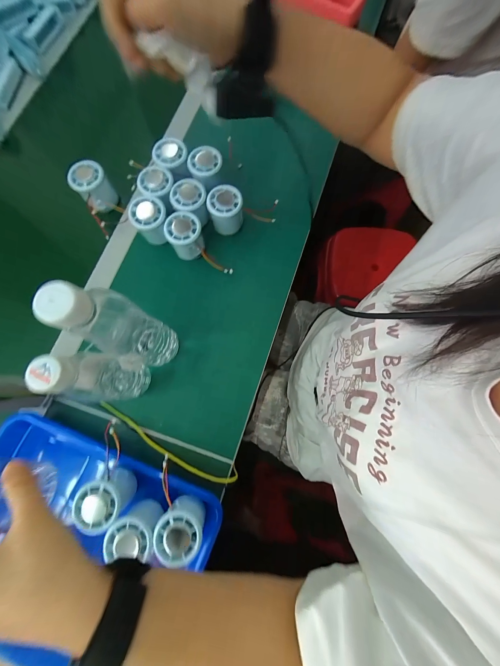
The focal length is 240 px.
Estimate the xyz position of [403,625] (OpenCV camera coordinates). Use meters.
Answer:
(0.106, 0.203, 0.164)

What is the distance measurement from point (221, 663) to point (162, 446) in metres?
0.221

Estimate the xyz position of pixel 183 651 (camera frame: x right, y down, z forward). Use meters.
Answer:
(-0.049, 0.233, 0.173)

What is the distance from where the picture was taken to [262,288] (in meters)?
0.512

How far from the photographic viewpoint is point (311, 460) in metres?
0.476

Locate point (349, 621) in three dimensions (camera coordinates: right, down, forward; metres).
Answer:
(0.075, 0.215, 0.177)

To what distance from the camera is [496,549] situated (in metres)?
0.133

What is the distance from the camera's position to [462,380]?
153 mm

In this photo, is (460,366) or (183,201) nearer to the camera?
(460,366)

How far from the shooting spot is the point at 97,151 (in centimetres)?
82.4

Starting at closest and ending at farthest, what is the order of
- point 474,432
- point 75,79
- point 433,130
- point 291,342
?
point 474,432, point 433,130, point 291,342, point 75,79

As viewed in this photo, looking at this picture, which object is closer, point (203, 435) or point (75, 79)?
point (203, 435)

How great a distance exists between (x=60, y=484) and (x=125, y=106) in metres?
1.019

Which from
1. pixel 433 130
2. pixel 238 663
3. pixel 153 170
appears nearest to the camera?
pixel 238 663

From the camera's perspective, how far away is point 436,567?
16.4 cm

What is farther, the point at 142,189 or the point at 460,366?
the point at 142,189

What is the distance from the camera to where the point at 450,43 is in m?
0.424

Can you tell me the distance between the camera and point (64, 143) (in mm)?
768

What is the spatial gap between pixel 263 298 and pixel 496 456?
42.6cm

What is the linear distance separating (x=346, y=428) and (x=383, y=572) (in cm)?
11.5

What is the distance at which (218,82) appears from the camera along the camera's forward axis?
0.253m

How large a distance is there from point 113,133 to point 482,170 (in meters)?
1.041

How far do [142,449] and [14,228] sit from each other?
0.599 metres
